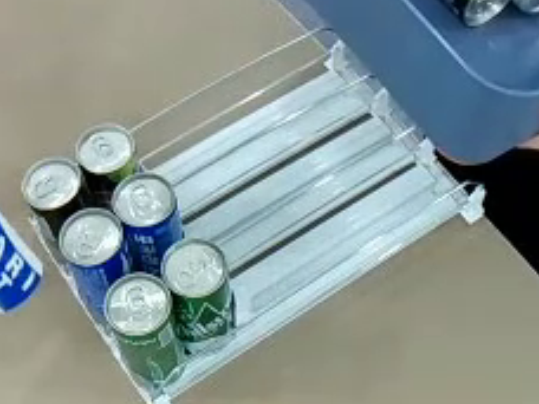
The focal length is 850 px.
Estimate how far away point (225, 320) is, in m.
0.717
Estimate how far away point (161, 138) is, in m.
0.862
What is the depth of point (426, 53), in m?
0.550
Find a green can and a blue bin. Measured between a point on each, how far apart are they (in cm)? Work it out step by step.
Green can: at (135, 308), depth ≈ 63.4 cm
Blue bin: at (440, 72), depth ≈ 54.7 cm
Gap across the image ≈ 27.1 cm
Depth gap = 63.4 - 54.7 = 8.7 cm
Total distance = √(gap across the image² + depth gap²) = √(27.1² + 8.7²) = 28.5 cm
